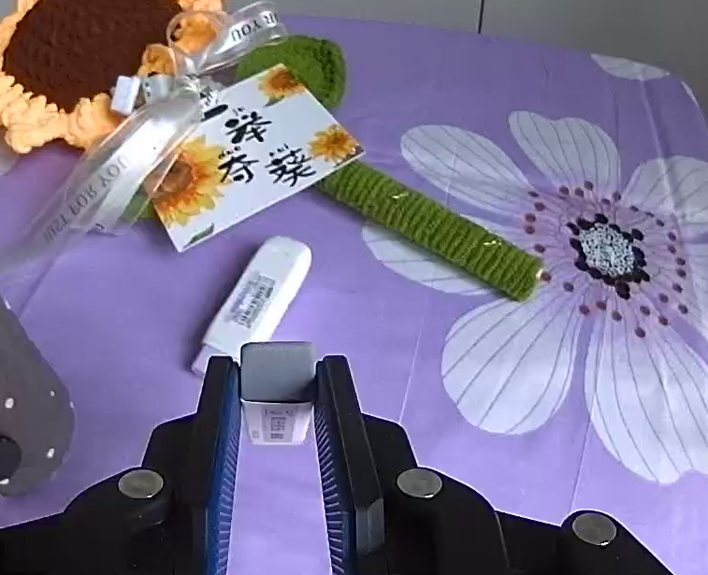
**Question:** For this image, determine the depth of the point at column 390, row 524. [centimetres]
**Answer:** ~7.9 centimetres.

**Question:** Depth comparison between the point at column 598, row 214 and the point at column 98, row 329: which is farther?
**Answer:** The point at column 598, row 214.

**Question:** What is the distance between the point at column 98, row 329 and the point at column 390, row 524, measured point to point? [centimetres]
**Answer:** ~22.3 centimetres.

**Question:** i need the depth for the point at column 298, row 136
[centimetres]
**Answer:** ~30.1 centimetres.

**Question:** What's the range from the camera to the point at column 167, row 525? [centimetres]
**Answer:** ~7.3 centimetres.

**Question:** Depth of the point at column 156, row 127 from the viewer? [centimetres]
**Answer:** ~27.0 centimetres.

